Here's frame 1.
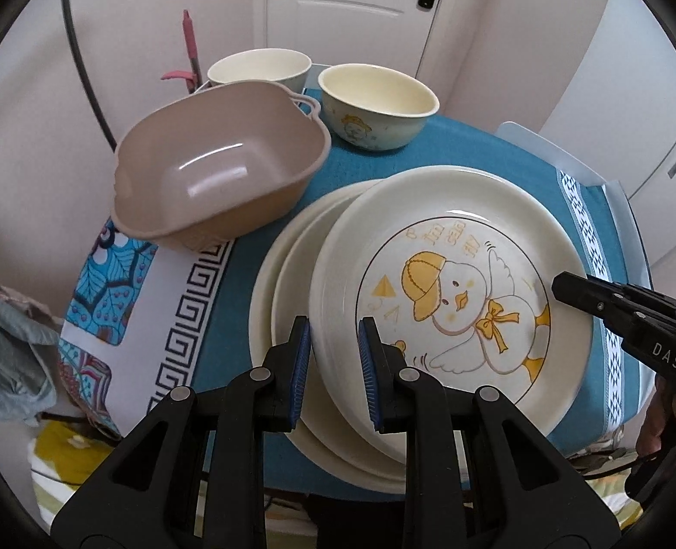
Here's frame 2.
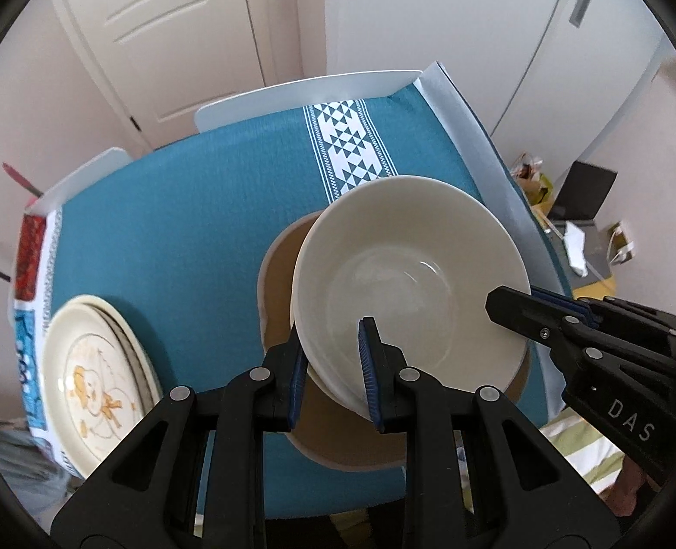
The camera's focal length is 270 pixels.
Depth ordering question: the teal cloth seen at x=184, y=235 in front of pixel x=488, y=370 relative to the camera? No.
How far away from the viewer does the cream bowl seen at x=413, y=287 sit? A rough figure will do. 6 in.
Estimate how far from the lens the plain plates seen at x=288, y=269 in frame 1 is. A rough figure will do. 5 in.
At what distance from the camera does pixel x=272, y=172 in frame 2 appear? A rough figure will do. 9 in.
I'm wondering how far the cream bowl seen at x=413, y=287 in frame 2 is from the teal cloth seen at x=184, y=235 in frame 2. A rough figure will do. 8 in.
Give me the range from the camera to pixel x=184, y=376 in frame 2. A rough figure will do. 7 in.
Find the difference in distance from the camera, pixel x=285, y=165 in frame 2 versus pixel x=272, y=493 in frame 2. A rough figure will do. 3 in.
